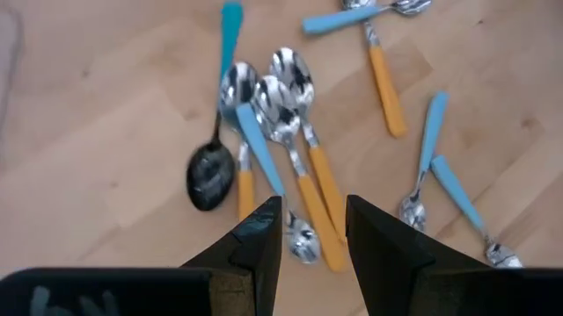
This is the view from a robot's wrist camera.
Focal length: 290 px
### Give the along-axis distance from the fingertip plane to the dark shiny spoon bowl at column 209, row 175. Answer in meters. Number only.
0.130

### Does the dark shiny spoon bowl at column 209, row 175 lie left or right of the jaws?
left

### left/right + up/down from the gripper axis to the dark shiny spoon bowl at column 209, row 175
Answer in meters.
left: 0.074; down: 0.040

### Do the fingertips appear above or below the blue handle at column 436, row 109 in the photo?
below

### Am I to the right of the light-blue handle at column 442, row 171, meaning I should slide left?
no

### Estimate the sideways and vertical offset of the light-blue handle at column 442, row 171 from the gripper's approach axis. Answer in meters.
right: 0.155; down: 0.057

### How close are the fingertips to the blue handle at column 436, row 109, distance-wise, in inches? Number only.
10.1

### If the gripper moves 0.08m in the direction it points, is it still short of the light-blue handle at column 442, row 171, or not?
yes

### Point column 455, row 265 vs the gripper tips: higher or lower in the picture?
lower

